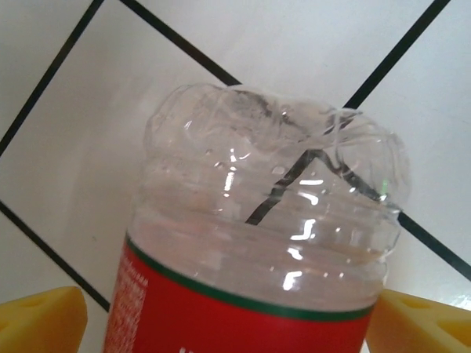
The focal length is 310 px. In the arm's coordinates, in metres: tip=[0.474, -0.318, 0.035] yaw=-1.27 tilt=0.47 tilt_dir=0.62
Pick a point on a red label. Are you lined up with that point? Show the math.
Red label: at (174, 325)
Where the gripper would land: (223, 303)
Gap right in the image ~ -0.002 m
Gap up in the image ~ 0.011 m (measured parallel to the ground, though from here the point appears below the landing spot)
Image right, in the arm's axes = (cos(yaw), sin(yaw)) = (cos(-1.27), sin(-1.27)) = (0.296, -0.955)
Image up, in the arm's axes = (-sin(yaw), cos(yaw)) = (0.955, 0.296)
Move = gap right * image right + gap up * image up = -0.002 * (0.296, -0.955) + 0.011 * (0.955, 0.296) = (0.010, 0.005) m
Target = tip + move = (0.474, -0.318) + (0.010, 0.005) = (0.484, -0.313) m
Distance to move = sqrt(0.010**2 + 0.005**2) = 0.011 m
Lined up (within 0.02 m)? 0.011 < 0.02, so yes
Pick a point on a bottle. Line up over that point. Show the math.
Bottle: at (311, 165)
Where the gripper would land: (223, 303)
Gap right in the image ~ 0.029 m
Gap up in the image ~ 0.042 m
Image right, in the arm's axes = (cos(yaw), sin(yaw)) = (cos(-1.27), sin(-1.27)) = (0.296, -0.955)
Image up, in the arm's axes = (-sin(yaw), cos(yaw)) = (0.955, 0.296)
Move = gap right * image right + gap up * image up = 0.029 * (0.296, -0.955) + 0.042 * (0.955, 0.296) = (0.049, -0.015) m
Target = tip + move = (0.474, -0.318) + (0.049, -0.015) = (0.523, -0.333) m
Distance to move = sqrt(0.049**2 + (-0.015)**2) = 0.051 m
Lined up before the move (within 0.02 m)? 0.051 >= 0.02, so no
